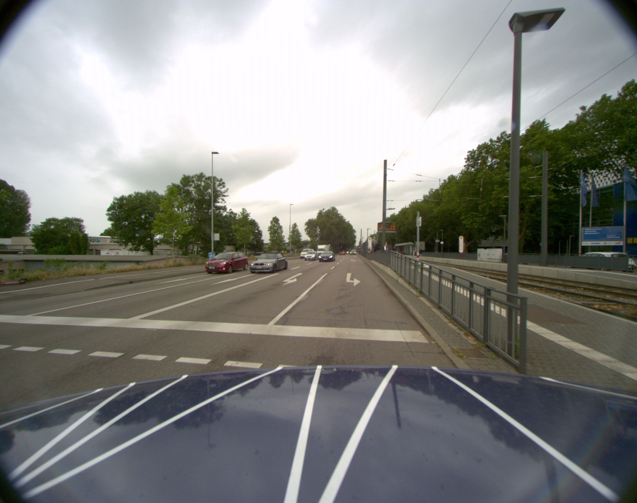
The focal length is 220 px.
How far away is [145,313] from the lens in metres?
6.19

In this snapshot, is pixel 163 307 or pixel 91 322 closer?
pixel 91 322

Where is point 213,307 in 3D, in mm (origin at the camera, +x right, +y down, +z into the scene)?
(-3195, 1600, 6720)

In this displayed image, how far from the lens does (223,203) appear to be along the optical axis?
158 feet

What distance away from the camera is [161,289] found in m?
10.2

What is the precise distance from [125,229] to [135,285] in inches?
1572

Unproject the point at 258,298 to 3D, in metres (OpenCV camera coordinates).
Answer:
(-2.14, 1.56, 7.81)

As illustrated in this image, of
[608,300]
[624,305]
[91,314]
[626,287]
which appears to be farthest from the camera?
[626,287]

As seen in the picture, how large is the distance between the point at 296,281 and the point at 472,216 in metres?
39.8

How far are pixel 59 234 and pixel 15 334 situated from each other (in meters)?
76.7

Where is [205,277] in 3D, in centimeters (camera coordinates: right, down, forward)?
(-733, 151, 1438)

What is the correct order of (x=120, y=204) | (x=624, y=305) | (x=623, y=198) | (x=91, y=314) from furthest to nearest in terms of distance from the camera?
(x=120, y=204) > (x=623, y=198) > (x=624, y=305) > (x=91, y=314)

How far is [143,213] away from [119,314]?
4401cm

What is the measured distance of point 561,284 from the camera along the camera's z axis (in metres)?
11.4

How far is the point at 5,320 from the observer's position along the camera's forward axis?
5.76m

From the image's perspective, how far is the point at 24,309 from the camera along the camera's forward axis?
6.90 meters

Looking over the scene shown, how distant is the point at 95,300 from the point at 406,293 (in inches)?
430

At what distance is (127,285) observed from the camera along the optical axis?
36.1ft

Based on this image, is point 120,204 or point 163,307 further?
point 120,204

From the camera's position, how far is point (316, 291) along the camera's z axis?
8865 millimetres

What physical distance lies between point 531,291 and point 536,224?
37475 millimetres

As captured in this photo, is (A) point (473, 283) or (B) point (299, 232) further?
(B) point (299, 232)

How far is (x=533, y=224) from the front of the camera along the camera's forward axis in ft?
119
